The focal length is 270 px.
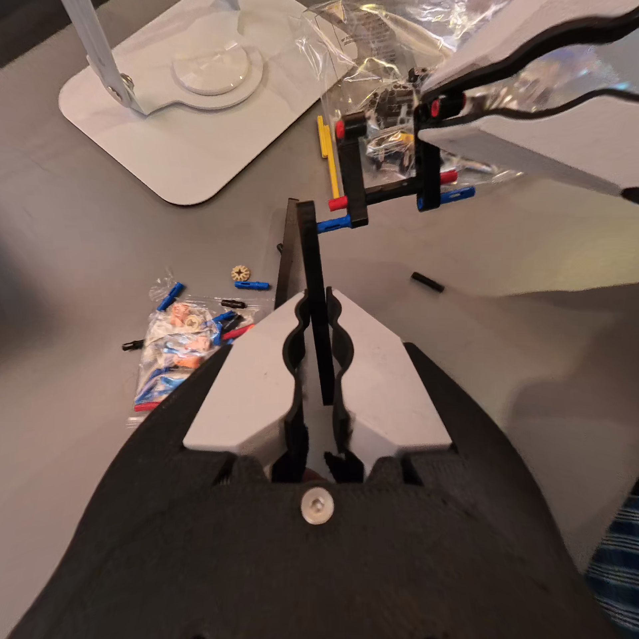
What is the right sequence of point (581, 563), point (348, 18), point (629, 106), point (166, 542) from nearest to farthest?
point (166, 542), point (629, 106), point (581, 563), point (348, 18)

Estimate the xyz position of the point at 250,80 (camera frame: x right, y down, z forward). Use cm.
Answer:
(-5.9, -20.2, 22.7)

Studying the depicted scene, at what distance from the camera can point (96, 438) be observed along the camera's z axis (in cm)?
17.2

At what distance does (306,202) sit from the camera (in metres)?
0.116

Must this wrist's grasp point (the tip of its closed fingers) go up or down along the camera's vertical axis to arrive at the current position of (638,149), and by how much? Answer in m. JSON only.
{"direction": "up", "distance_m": 0.028}

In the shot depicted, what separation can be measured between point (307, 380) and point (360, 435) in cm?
11.7

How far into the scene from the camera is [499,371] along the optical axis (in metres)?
0.185

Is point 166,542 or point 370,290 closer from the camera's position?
point 166,542

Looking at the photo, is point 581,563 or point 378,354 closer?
point 378,354

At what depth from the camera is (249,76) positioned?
0.228 m

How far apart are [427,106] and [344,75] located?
7.52 inches

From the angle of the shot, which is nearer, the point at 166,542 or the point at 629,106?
the point at 166,542

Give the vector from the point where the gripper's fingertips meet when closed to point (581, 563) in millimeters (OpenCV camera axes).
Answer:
(156, 161, 8)

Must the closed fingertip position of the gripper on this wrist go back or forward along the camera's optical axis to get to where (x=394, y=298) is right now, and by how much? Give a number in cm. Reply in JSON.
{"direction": "forward", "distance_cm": 4.4}

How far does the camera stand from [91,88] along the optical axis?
226 mm

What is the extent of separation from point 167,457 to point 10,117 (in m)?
0.339

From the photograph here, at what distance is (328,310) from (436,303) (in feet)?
0.347

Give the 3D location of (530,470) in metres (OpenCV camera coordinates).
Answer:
(0.135, 0.096, 0.171)

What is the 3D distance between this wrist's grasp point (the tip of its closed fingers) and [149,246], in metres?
0.142

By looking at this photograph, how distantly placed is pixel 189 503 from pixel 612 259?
0.303 m

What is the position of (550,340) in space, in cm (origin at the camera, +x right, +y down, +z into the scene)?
(16.4, 1.5, 19.0)

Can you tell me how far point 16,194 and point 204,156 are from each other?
14.6 centimetres

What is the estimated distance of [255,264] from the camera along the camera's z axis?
200 mm

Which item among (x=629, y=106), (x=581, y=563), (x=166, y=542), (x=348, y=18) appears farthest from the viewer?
(x=348, y=18)

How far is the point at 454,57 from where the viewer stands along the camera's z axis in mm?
86

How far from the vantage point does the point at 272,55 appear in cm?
23.8

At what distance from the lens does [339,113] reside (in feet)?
0.737
